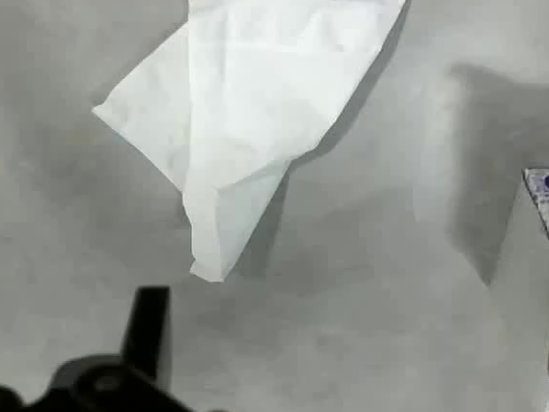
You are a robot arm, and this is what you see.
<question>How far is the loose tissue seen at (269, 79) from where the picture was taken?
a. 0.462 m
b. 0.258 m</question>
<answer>a. 0.462 m</answer>
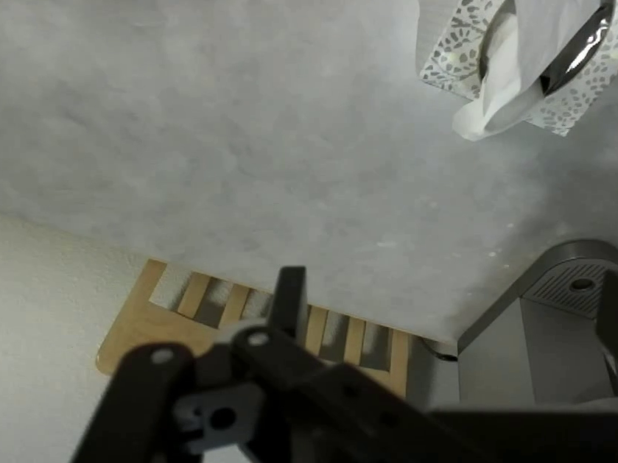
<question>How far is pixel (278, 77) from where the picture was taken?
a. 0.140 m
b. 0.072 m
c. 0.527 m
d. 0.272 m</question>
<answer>c. 0.527 m</answer>
